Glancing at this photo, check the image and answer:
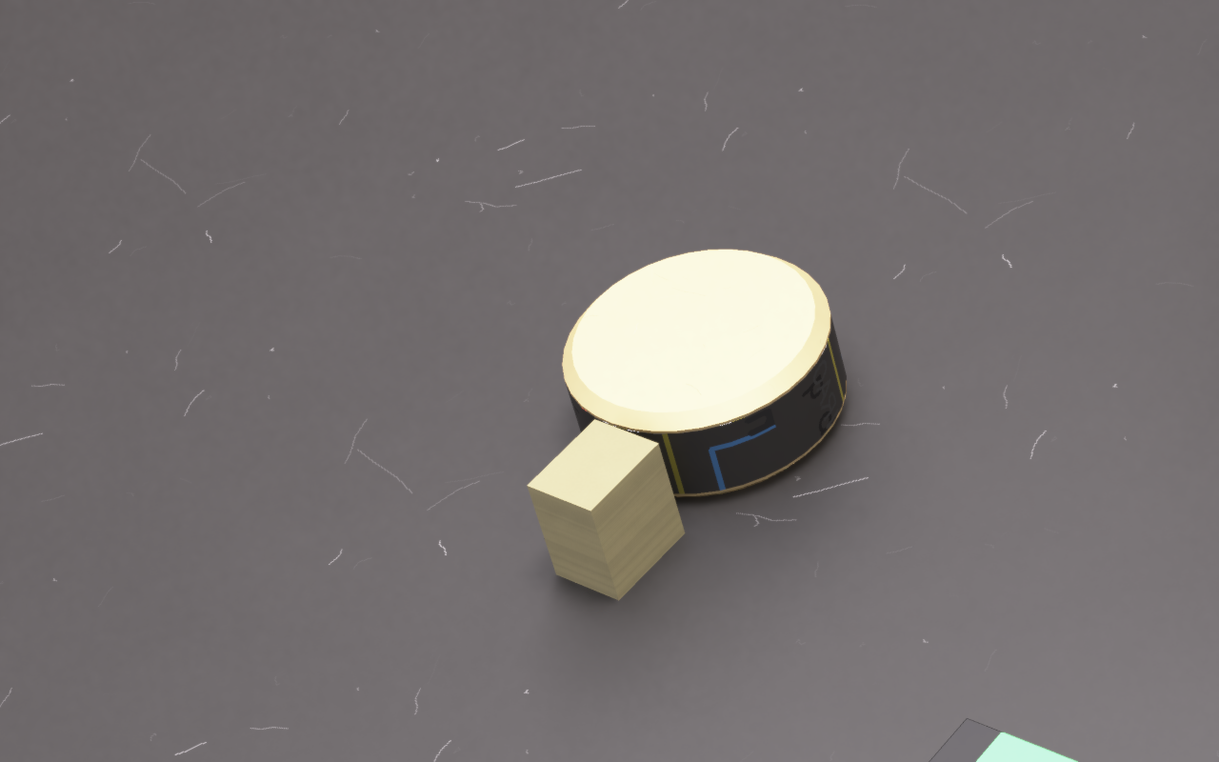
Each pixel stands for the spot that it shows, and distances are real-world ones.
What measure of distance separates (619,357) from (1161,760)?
227mm

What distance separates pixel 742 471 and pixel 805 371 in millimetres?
36

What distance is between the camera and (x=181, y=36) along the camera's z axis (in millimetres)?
1455

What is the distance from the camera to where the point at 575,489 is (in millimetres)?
1148

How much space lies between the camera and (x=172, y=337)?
4.309 feet

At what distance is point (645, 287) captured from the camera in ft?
3.993

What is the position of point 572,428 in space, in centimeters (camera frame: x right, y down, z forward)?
(-1.2, 1.5, 122.8)

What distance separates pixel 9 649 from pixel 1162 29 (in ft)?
1.446

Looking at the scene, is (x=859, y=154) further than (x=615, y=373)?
Yes

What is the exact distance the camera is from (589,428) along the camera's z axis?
1.168m

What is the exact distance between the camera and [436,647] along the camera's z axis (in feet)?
3.822

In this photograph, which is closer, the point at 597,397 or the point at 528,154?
the point at 597,397

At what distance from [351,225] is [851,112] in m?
0.177

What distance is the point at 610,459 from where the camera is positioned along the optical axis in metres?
1.154

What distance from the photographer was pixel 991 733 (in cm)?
104.7

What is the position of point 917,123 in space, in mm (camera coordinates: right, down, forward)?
(104, -87, 1308)

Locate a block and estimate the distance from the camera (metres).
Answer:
(607, 509), 1.145 metres

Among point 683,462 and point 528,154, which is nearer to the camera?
point 683,462
